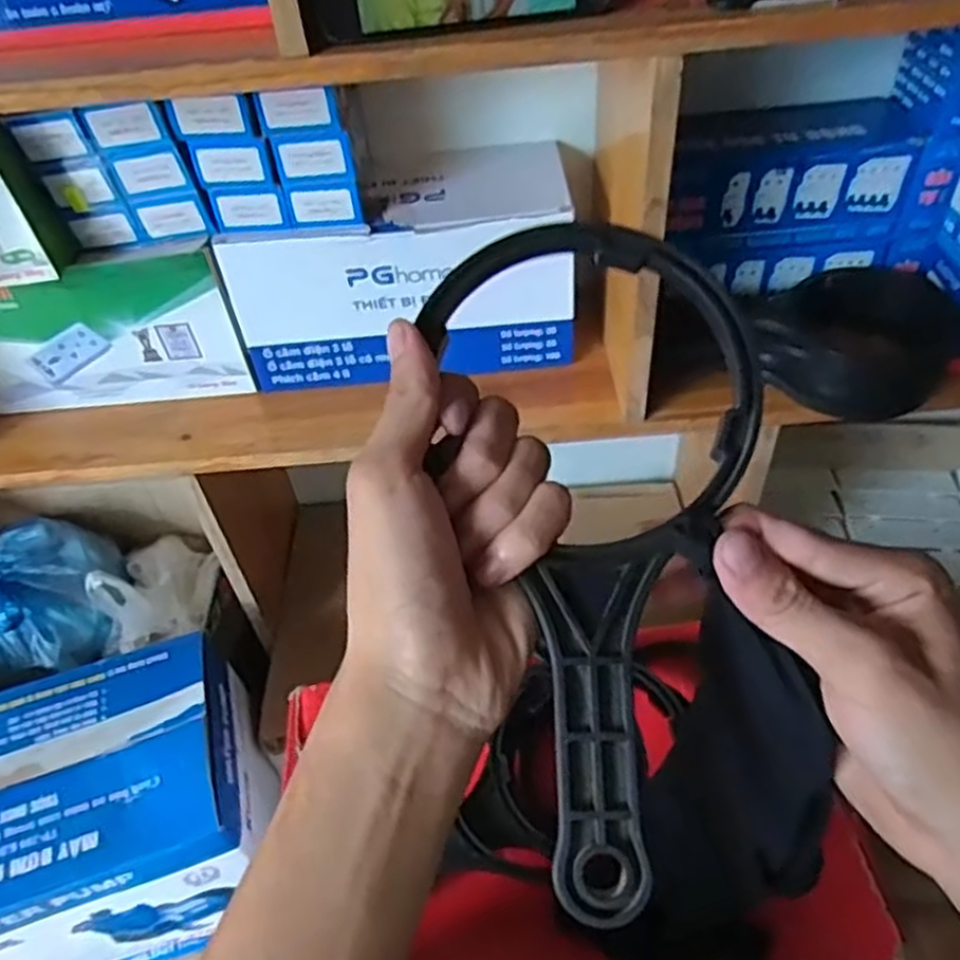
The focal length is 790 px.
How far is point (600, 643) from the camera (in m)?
0.273
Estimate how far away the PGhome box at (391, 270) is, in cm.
69.1
